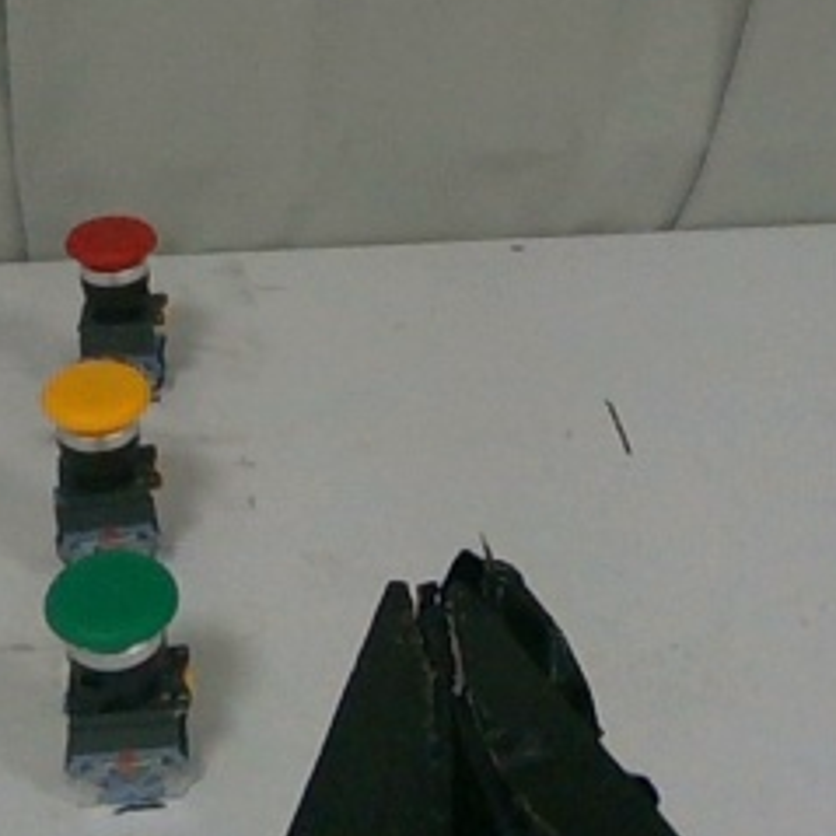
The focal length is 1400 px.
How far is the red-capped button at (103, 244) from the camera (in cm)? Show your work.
Actual size: about 3.8 cm
Edge pixels: (64, 244), (155, 244)
Apparent size = 155 - 64 = 91 px
Depth = focal length * actual size / apparent size = 1400 * 3.8 / 91 = 58.5 cm
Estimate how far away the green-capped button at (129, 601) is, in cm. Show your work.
Actual size: about 3.7 cm
Edge pixels: (47, 601), (176, 601)
Apparent size = 176 - 47 = 129 px
Depth = focal length * actual size / apparent size = 1400 * 3.7 / 129 = 40.2 cm
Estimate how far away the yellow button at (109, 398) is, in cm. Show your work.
Actual size: about 3.7 cm
Edge pixels: (43, 398), (148, 398)
Apparent size = 148 - 43 = 105 px
Depth = focal length * actual size / apparent size = 1400 * 3.7 / 105 = 49.3 cm
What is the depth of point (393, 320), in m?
0.66
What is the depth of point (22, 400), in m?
0.61
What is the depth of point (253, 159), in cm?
67.7
